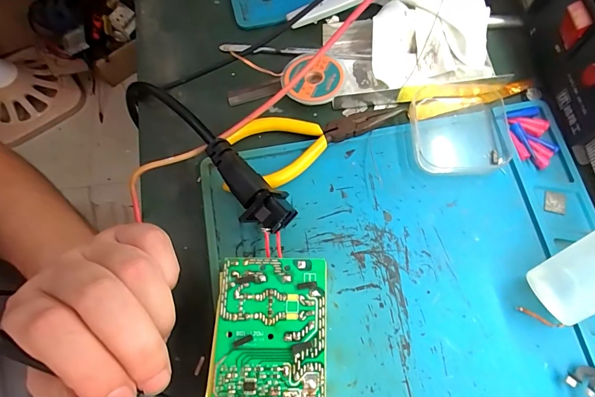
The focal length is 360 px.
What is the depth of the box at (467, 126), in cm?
24.4
